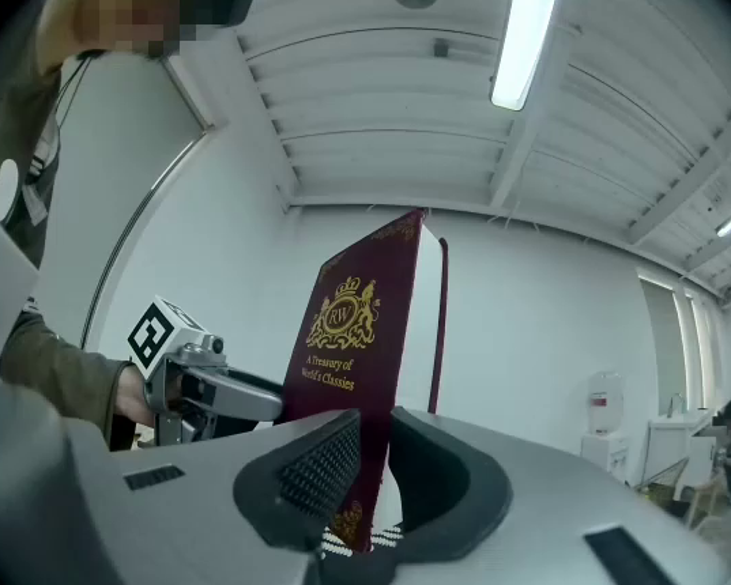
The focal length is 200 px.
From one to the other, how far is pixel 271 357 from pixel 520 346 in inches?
72.72

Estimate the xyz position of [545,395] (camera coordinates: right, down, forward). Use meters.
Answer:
(1.272, 0.709, 1.055)

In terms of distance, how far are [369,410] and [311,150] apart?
6.219 feet

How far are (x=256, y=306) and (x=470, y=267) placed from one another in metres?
1.758

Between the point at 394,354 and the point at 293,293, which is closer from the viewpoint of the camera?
the point at 394,354

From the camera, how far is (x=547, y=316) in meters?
1.267

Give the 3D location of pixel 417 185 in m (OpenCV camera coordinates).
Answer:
(0.433, -0.920, 1.640)

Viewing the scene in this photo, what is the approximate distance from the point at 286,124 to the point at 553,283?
246.7 cm

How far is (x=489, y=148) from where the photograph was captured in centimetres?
121.0

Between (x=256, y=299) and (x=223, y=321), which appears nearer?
(x=223, y=321)

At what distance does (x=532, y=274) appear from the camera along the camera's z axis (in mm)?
1414

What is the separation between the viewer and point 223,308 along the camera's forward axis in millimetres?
1296

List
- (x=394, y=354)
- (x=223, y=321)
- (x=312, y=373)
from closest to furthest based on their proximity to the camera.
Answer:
(x=394, y=354) < (x=312, y=373) < (x=223, y=321)

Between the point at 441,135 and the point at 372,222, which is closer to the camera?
the point at 441,135

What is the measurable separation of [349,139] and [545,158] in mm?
1488

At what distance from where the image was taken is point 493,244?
1563 mm

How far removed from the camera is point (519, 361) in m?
1.186

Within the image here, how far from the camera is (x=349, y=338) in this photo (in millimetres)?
137

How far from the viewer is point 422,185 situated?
1633mm

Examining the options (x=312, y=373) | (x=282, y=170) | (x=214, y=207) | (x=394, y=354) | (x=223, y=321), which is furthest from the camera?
(x=282, y=170)

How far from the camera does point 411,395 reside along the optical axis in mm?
110

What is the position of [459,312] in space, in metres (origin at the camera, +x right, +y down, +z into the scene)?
(0.673, 0.136, 1.386)

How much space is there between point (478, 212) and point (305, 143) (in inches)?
62.78
